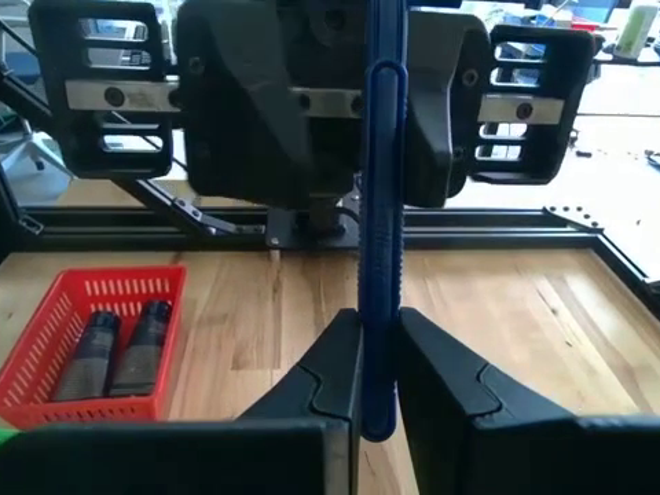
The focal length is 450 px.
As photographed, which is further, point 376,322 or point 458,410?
point 376,322

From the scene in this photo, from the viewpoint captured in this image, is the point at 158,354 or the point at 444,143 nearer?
the point at 444,143

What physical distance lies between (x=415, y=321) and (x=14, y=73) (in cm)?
48.7

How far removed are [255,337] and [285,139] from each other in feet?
1.19

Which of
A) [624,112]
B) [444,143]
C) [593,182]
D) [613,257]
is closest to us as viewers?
[444,143]

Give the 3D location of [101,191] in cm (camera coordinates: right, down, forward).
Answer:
(-31.6, -7.7, 61.8)

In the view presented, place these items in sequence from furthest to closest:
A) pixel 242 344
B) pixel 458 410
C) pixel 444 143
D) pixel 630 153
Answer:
1. pixel 630 153
2. pixel 242 344
3. pixel 444 143
4. pixel 458 410

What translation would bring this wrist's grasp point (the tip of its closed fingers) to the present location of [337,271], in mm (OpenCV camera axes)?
(-4, 9, 409)

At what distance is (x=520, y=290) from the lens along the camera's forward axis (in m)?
0.50

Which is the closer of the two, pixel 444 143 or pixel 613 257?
pixel 444 143

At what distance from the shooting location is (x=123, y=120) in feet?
0.54

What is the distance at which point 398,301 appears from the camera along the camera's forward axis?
100mm

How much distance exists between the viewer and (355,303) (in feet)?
1.56

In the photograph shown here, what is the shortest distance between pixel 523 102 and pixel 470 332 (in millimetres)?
324

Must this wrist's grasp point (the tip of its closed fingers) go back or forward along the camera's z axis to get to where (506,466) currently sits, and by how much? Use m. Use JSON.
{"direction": "back", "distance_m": 0.061}

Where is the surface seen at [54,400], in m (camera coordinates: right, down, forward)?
(-0.212, 0.118, 0.344)

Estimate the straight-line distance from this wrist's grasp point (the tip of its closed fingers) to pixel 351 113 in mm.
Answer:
83

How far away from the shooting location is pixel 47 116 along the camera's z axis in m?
0.44

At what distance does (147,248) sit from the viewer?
53.1 cm

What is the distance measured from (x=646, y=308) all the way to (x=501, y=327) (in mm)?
182

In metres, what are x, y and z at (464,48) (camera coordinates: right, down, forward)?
(0.043, -0.064, 0.142)

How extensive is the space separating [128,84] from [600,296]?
526 millimetres

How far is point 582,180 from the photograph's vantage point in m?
2.73

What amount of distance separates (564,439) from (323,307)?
0.43 m

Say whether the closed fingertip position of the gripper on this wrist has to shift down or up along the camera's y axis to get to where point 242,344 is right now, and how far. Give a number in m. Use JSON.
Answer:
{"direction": "down", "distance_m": 0.073}

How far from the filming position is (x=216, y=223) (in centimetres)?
53.5

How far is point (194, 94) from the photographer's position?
0.14 metres
